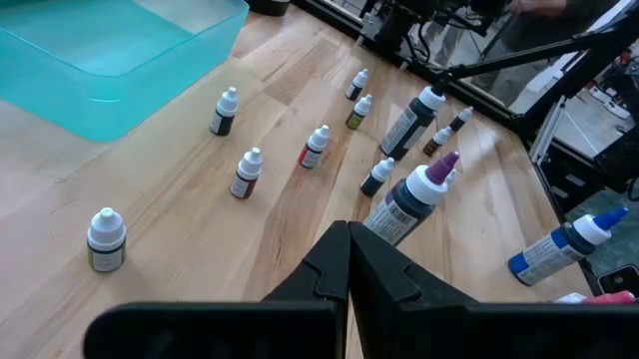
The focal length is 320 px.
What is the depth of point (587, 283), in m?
0.411
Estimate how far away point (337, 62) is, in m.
0.560
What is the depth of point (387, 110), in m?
0.511
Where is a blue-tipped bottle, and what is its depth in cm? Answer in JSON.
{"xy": [571, 242], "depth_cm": 31.2}
